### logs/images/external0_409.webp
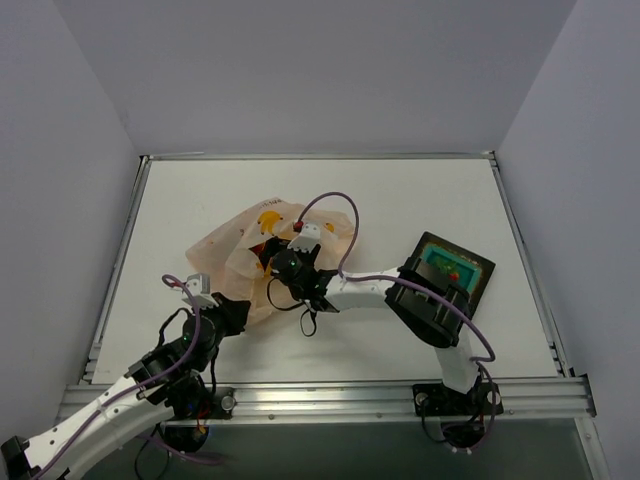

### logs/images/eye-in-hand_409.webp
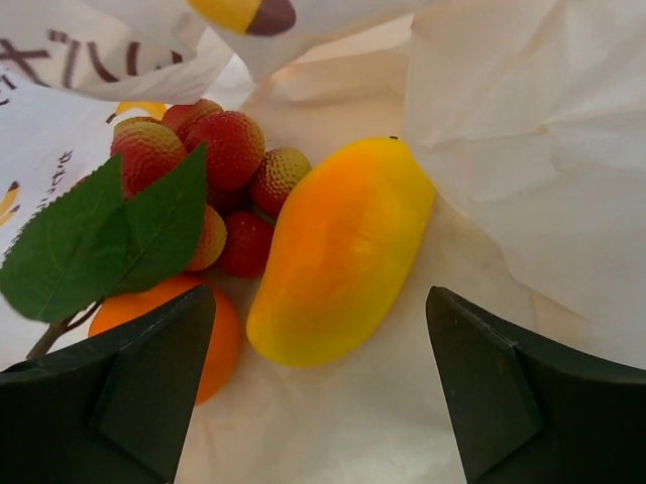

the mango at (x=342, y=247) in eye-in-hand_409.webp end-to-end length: 111 millimeters
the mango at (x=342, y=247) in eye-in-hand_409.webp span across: 64 millimeters
